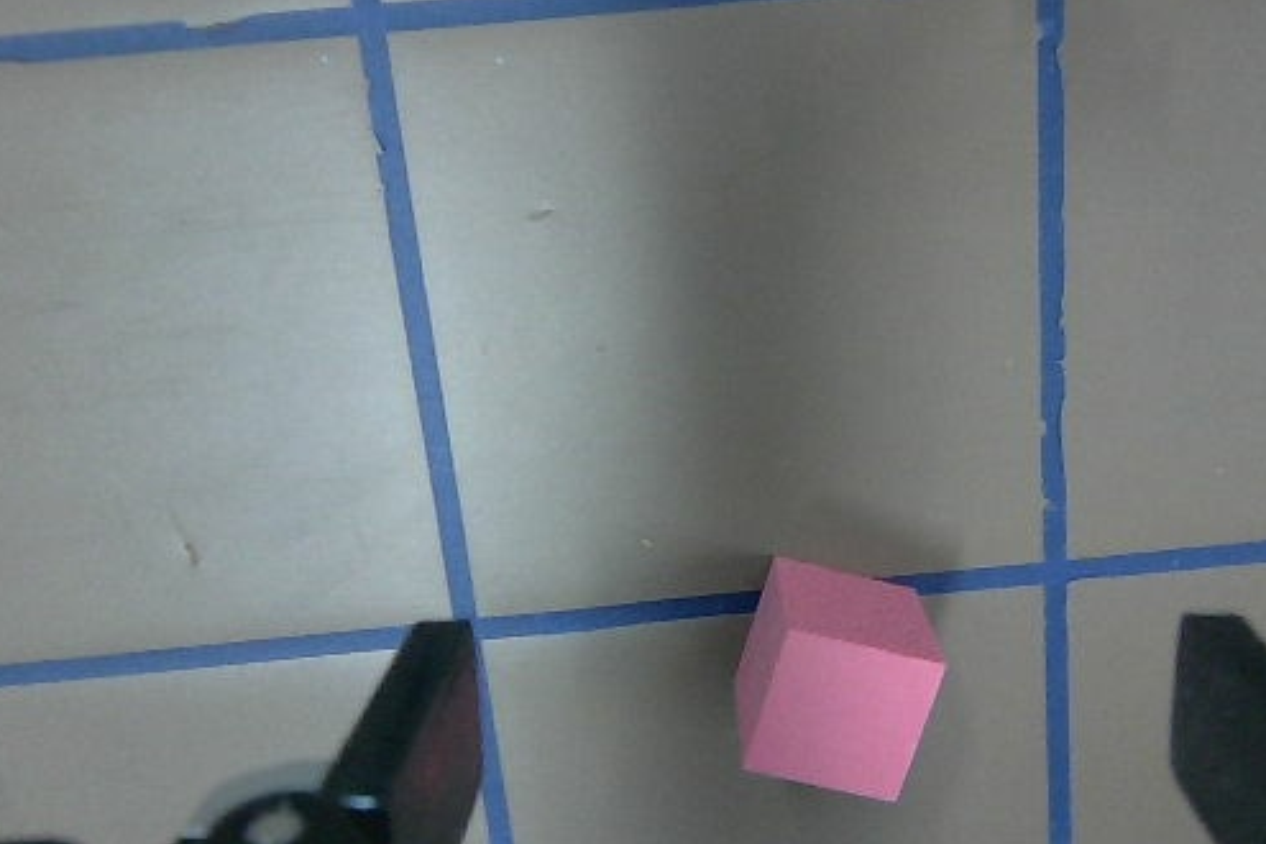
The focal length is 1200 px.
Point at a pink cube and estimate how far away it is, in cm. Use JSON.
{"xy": [840, 673], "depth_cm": 42.5}
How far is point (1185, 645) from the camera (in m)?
0.142
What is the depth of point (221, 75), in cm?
43.3
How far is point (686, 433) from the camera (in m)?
0.467
